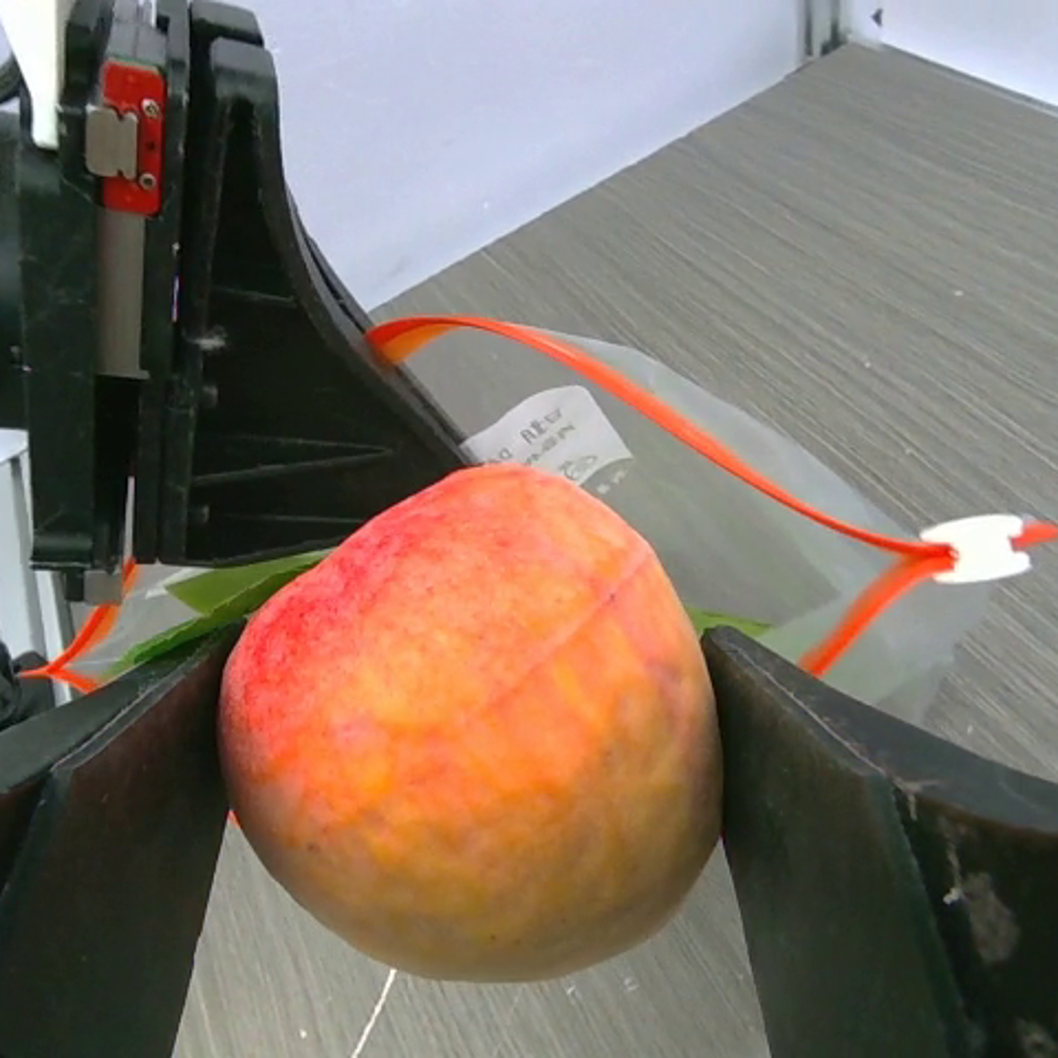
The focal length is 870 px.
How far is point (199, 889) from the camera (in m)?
0.12
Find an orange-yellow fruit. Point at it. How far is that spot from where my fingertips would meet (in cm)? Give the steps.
Where the fingertips would meet: at (471, 643), depth ≈ 14.9 cm
Orange-yellow fruit: at (474, 748), depth ≈ 10.0 cm
Forward = object depth − fingertip depth = 10.0 − 14.9 = -4.9 cm
Right of the fingertips ≈ 0.1 cm
Down from the fingertips ≈ 0.6 cm
Total distance = √(forward² + right² + down²) = √((-4.9)² + 0.1² + 0.6²) = 4.9 cm
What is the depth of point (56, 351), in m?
0.14
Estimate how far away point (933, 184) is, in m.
0.54
